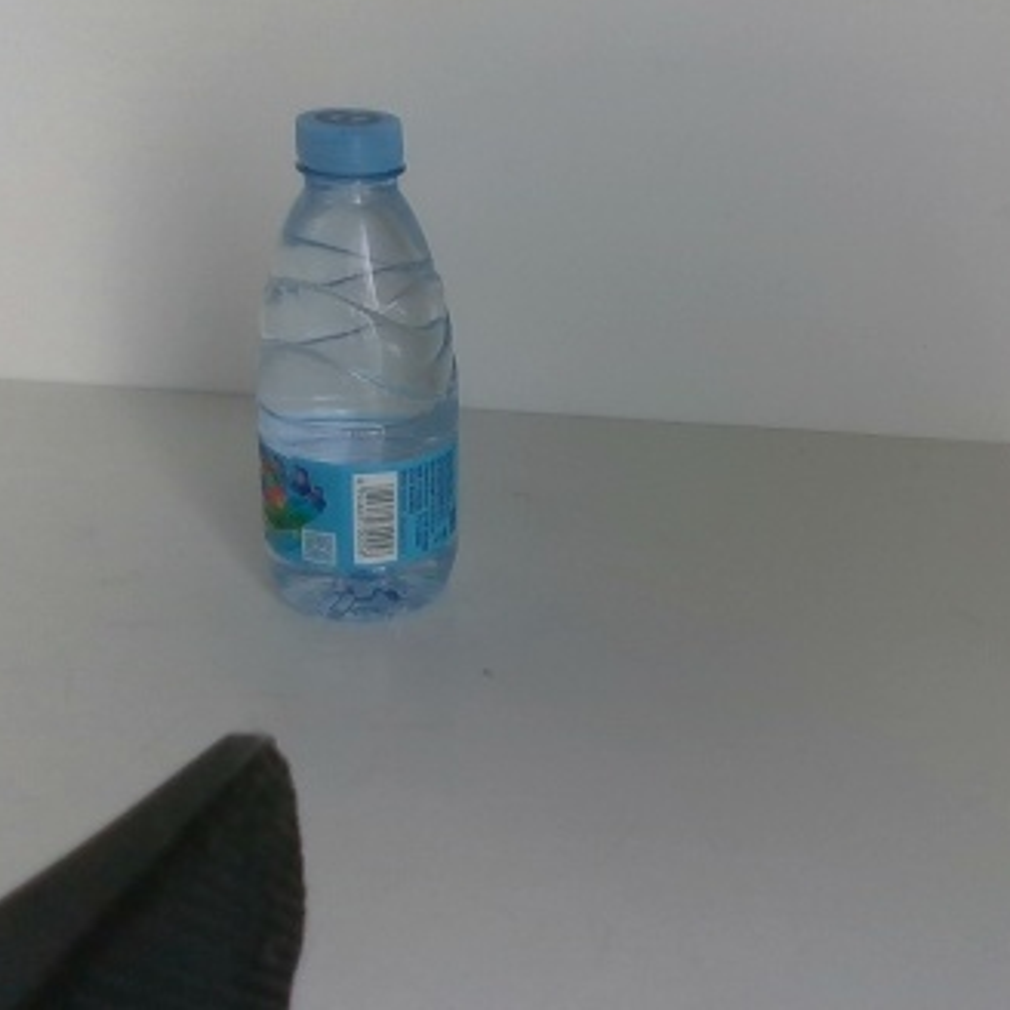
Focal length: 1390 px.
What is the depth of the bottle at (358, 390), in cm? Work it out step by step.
Real span ≈ 17.1 cm
Edges: (358, 112), (358, 617)
Span in the image = 617 - 112 = 505 px
Depth = focal length * real span / span in the image = 1390 * 17.1 / 505 = 47.1 cm
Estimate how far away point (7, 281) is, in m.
0.644
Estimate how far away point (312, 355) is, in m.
0.457
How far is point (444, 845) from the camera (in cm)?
38.6
